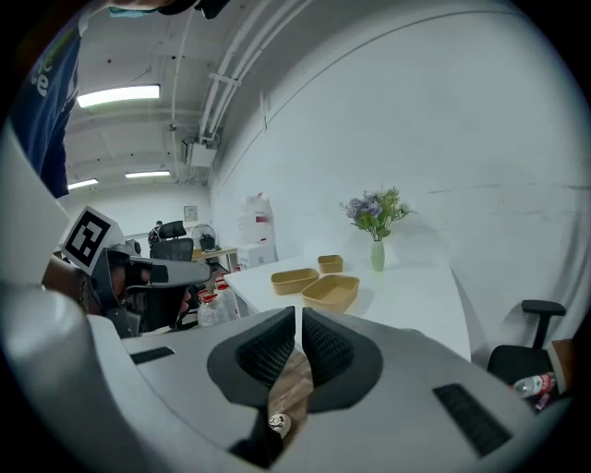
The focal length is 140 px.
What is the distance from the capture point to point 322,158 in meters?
0.848

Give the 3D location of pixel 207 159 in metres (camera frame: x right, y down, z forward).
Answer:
(-2.223, -1.950, 2.806)

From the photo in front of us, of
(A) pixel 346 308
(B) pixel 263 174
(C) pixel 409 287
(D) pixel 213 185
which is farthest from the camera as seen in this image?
(D) pixel 213 185

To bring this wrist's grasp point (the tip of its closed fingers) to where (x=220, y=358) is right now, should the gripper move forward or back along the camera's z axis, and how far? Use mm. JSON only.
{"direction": "back", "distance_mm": 65}

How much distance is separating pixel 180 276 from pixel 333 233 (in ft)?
2.704

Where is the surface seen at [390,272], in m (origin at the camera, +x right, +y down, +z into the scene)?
(0.377, 0.137, 0.501)

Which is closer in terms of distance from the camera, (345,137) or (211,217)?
(345,137)

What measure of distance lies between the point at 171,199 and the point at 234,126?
3.786 m

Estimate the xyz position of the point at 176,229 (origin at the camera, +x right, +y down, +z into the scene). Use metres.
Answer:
(-1.327, -0.099, 1.248)

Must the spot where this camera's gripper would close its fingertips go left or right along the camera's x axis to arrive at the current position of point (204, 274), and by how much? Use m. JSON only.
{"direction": "left", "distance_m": 0.116}

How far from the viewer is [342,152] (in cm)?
73.9

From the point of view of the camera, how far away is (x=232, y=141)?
225.8 cm

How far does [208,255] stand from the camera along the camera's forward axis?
2029 mm

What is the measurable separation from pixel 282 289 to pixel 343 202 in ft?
1.988

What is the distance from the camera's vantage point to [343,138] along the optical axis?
0.708 meters

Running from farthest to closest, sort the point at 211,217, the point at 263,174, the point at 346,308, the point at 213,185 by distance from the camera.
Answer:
the point at 211,217
the point at 213,185
the point at 263,174
the point at 346,308

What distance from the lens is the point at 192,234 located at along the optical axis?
4187 mm

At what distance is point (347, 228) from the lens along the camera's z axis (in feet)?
2.584

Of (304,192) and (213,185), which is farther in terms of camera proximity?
(213,185)

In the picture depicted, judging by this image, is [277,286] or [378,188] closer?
[277,286]

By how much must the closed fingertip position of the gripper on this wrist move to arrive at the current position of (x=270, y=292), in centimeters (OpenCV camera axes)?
(-9.2, 14.0, 37.0)

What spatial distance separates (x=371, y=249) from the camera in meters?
0.542

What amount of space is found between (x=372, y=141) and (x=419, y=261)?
64.1cm

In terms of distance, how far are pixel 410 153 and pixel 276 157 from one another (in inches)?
43.98

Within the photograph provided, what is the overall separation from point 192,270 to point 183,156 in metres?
4.036

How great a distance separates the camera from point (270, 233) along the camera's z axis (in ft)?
4.716

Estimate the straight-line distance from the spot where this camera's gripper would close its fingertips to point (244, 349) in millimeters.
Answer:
58
